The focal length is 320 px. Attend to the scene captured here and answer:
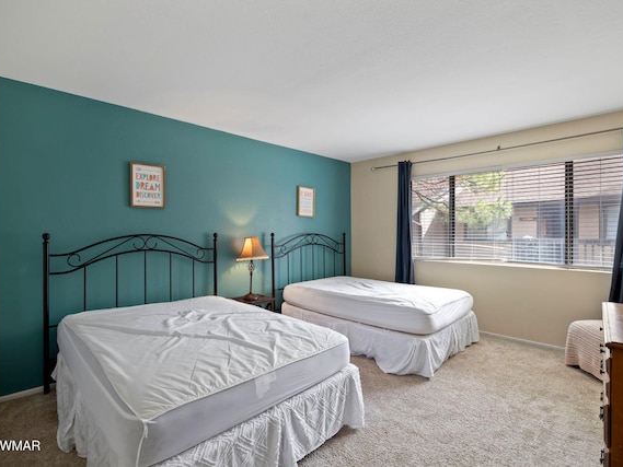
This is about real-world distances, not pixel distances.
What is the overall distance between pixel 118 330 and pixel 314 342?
131cm

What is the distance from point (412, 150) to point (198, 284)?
339cm

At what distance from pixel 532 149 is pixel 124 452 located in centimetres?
443

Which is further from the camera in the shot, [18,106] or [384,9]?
[18,106]

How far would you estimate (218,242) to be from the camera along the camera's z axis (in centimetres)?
362

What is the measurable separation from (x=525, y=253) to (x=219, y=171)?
3.66m

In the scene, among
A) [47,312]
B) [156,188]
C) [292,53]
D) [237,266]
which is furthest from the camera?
[237,266]

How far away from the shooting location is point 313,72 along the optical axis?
233 cm

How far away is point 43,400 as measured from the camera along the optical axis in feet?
7.71

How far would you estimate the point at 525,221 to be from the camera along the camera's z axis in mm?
3756

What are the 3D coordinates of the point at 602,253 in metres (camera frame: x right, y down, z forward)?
(2.94, 0.20, 3.31)

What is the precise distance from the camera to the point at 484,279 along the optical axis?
13.2 ft

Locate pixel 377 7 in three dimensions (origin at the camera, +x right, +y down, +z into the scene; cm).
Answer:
(34, -117, 166)

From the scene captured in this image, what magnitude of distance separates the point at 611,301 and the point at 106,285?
4.66 metres

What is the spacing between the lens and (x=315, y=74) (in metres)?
2.36

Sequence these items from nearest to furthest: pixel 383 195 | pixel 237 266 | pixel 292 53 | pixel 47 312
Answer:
pixel 292 53, pixel 47 312, pixel 237 266, pixel 383 195

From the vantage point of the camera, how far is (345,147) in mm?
4399

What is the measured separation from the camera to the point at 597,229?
3328 millimetres

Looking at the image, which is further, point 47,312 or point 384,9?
point 47,312

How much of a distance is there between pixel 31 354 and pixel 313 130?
10.9 ft

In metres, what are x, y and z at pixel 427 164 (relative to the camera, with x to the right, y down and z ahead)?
(1.62, -0.96, 4.50)

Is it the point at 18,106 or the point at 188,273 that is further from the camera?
the point at 188,273

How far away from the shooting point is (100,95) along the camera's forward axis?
2654mm
